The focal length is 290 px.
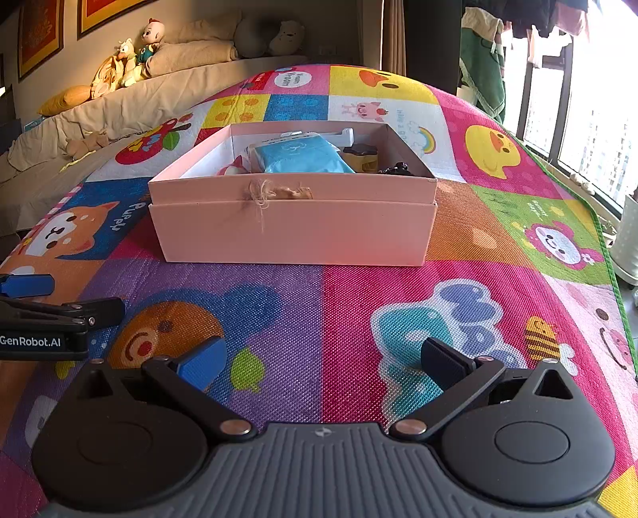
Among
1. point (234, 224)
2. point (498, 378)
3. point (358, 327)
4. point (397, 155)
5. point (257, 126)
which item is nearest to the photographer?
point (498, 378)

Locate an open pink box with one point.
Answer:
(295, 231)

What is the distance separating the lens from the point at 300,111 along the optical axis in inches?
16.99

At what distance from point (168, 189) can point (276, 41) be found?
1239mm

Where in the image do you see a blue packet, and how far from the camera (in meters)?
(298,157), 0.200 meters

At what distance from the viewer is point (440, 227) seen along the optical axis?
0.262 m

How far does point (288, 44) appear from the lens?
3.289 feet

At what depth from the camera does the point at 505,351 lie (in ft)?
0.490

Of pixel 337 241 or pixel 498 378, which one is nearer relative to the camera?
pixel 498 378

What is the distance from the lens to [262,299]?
188mm

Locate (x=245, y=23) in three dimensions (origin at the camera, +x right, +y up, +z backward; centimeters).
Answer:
(-34.2, 109.5, -95.2)

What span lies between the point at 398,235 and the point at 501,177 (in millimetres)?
332

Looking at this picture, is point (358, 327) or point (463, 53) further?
point (463, 53)

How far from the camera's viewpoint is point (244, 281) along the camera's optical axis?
20.2 centimetres

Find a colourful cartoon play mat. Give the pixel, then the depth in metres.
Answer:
(319, 318), 0.175 metres

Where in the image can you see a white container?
(629, 247)

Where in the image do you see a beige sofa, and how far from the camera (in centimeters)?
[119,107], 107.1 centimeters

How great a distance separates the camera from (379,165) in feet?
1.025

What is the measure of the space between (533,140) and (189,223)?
10.488 ft

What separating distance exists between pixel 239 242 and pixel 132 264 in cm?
10.5

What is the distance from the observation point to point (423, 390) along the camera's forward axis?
5.33 inches

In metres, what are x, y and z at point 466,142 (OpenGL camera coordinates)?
(0.241, 0.212, -0.423)
